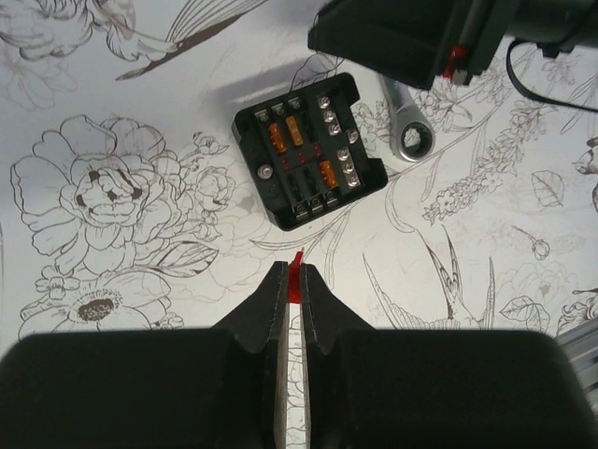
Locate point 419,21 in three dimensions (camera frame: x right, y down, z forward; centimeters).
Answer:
(6.4, -11.0, 19.4)

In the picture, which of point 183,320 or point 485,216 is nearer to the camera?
point 183,320

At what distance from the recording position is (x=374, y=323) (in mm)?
315

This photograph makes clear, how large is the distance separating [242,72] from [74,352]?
0.853 feet

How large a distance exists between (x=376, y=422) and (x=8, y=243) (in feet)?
0.936

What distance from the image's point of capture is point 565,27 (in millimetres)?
176

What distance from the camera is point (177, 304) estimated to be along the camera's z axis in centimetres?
26.9

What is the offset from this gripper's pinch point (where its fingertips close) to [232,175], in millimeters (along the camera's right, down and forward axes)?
(-43, -55, 119)

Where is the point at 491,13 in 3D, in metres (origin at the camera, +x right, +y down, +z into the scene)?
(0.091, -0.100, 0.171)

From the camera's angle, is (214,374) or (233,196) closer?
(214,374)

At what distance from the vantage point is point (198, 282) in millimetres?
272

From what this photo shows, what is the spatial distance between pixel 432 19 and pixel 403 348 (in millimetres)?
208

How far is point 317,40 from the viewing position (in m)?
0.219

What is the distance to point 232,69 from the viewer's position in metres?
0.260

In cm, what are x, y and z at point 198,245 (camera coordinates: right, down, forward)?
(-7.4, 1.4, 26.9)

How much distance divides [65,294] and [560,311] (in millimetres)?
448

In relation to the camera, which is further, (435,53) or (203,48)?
(203,48)

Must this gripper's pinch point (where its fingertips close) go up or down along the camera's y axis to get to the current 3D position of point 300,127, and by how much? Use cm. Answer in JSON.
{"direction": "up", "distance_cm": 8.5}

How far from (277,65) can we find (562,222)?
0.313m

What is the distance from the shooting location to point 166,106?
252mm

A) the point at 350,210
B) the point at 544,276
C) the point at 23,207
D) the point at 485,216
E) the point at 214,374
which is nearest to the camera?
the point at 214,374

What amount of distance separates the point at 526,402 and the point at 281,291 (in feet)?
0.270

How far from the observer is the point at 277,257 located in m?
0.286

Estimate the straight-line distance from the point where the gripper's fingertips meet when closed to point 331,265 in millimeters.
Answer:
153

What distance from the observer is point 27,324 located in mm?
245

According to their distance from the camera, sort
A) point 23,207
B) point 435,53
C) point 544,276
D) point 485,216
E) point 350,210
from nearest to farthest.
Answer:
point 435,53 → point 23,207 → point 350,210 → point 485,216 → point 544,276

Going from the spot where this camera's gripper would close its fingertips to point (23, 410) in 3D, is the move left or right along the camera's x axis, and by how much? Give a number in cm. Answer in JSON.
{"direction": "left", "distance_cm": 1.7}
